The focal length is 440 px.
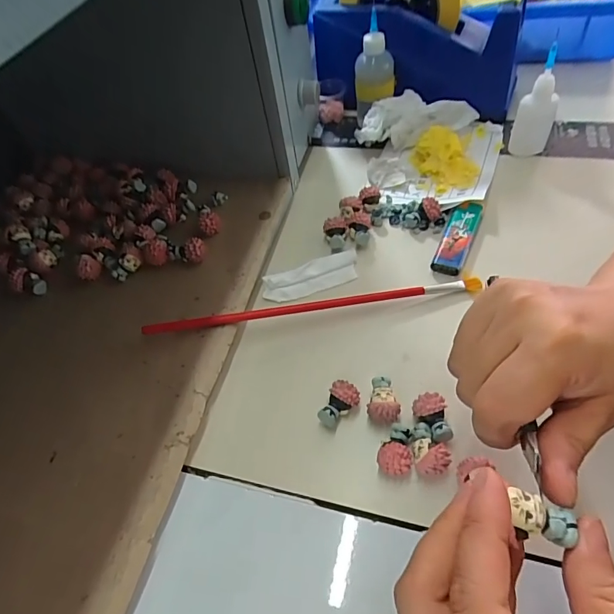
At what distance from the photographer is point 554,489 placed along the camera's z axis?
0.15 metres

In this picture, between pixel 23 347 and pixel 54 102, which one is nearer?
pixel 23 347

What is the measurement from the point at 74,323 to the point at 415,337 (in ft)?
0.85

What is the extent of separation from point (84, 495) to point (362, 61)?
42.8 centimetres

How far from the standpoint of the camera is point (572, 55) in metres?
0.50

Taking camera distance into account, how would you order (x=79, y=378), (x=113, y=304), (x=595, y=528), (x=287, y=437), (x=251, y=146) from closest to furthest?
(x=595, y=528)
(x=287, y=437)
(x=79, y=378)
(x=113, y=304)
(x=251, y=146)

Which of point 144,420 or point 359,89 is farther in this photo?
point 359,89

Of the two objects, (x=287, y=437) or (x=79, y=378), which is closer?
(x=287, y=437)

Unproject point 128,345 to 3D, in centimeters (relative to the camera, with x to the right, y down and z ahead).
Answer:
(-13.0, 2.8, 32.1)

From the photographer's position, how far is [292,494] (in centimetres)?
26.1

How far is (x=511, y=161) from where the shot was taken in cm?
41.5

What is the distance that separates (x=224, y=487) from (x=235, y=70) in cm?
29.9

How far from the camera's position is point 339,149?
1.503 ft

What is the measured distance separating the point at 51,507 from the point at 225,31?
0.33m

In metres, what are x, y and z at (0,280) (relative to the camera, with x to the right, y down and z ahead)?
(-0.262, -0.022, 0.378)

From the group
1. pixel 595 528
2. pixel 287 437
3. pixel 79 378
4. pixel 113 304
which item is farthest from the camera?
pixel 113 304

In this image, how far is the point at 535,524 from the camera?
14.3 centimetres

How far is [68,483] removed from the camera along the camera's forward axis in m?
0.27

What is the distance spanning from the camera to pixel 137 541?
0.24m

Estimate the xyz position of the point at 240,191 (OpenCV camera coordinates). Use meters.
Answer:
(-0.062, -0.107, 0.410)

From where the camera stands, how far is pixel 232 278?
1.143 feet

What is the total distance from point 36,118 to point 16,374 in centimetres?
26.9

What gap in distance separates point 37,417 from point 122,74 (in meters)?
0.29
